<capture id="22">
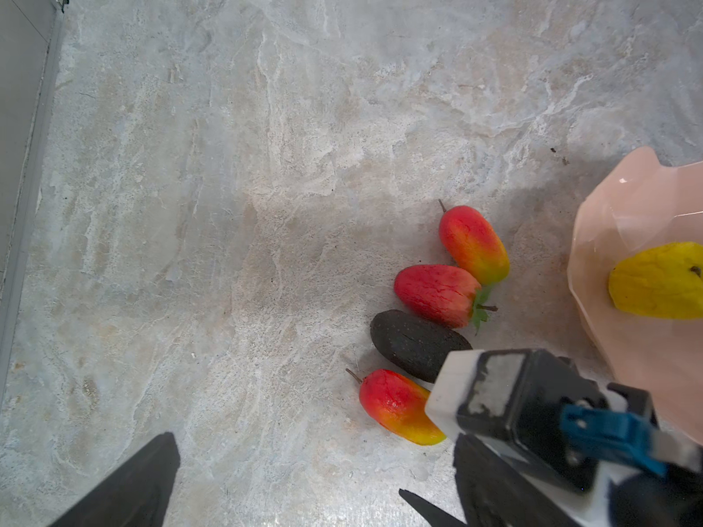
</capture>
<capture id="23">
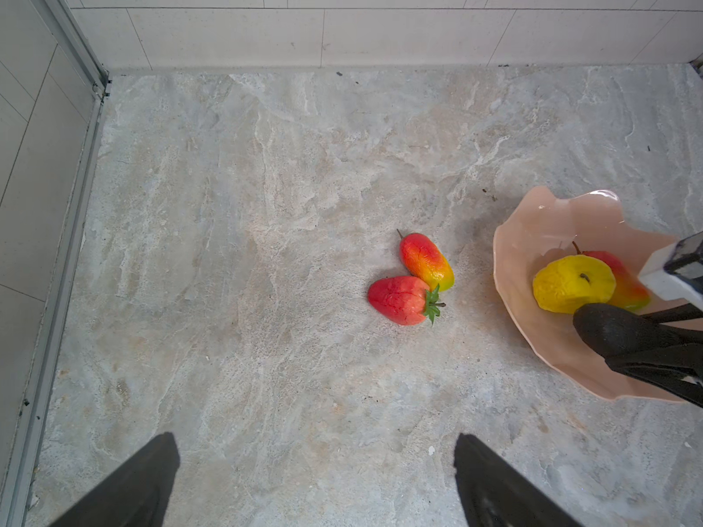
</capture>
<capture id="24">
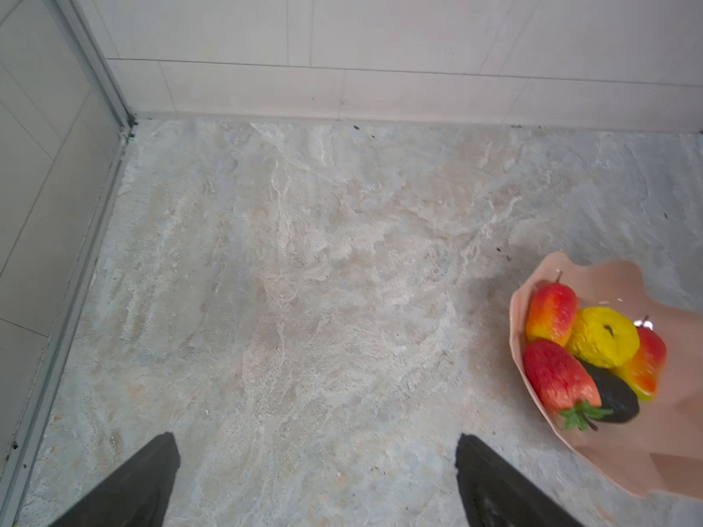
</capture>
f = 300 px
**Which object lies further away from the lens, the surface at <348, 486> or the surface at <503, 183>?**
The surface at <503, 183>.

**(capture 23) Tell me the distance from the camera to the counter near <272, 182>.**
42 cm.

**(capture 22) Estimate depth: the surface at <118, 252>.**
27 cm.

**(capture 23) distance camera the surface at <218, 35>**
46 cm.

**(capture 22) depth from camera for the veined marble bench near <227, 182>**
30 cm.

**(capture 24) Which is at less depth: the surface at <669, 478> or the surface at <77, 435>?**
The surface at <77, 435>.

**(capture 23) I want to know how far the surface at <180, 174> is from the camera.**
40 cm.

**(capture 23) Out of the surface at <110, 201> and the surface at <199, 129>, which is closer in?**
The surface at <110, 201>.

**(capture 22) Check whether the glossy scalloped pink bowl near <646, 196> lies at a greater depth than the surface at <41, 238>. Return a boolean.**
True

